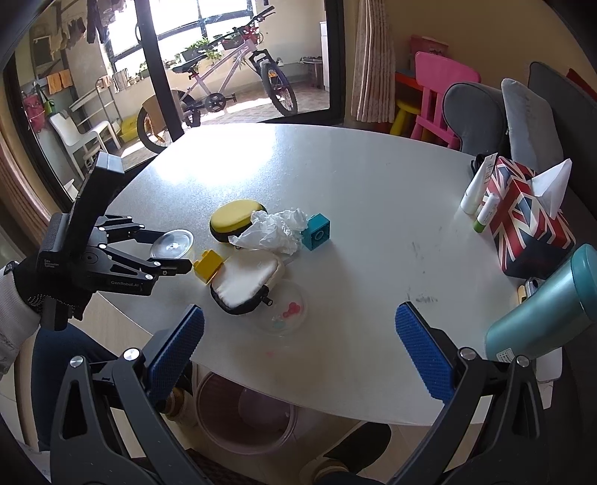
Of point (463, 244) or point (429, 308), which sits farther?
point (463, 244)

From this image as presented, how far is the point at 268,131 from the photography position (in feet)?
1.69

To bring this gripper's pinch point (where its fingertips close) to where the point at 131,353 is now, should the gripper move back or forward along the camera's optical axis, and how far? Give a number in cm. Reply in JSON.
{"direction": "back", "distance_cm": 6.7}

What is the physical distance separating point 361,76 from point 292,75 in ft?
5.18

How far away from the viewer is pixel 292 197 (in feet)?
1.14

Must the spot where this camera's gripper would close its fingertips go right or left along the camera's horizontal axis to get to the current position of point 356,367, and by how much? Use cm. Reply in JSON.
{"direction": "right", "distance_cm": 5.4}

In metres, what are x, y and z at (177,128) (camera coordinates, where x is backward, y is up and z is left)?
(-1.136, 0.689, 0.736)

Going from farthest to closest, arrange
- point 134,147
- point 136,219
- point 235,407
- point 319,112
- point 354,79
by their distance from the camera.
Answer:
1. point 134,147
2. point 319,112
3. point 354,79
4. point 235,407
5. point 136,219

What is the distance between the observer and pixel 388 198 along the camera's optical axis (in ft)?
1.08

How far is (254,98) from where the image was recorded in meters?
2.13

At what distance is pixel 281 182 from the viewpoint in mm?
375

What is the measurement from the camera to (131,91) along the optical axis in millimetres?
1795

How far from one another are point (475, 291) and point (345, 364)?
185mm

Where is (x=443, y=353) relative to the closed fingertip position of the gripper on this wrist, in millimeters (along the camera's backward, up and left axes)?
(62, -6, -54)

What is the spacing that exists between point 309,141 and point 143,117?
151.6 cm

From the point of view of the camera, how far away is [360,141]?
448 mm

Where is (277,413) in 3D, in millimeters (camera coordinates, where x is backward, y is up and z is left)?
(-493, -462, 59)

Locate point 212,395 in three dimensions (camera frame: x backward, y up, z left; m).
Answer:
(-0.409, -0.348, 0.195)

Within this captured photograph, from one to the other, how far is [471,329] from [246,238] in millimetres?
276

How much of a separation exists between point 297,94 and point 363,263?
94.27 inches

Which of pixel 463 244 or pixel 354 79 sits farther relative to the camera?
pixel 354 79

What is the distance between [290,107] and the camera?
5.301 ft

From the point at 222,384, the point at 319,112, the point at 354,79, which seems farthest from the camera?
the point at 319,112

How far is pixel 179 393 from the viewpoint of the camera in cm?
45.4

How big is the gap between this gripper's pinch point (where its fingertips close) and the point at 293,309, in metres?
0.11

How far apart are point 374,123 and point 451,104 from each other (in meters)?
0.96

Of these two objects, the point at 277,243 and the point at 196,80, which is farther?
the point at 196,80
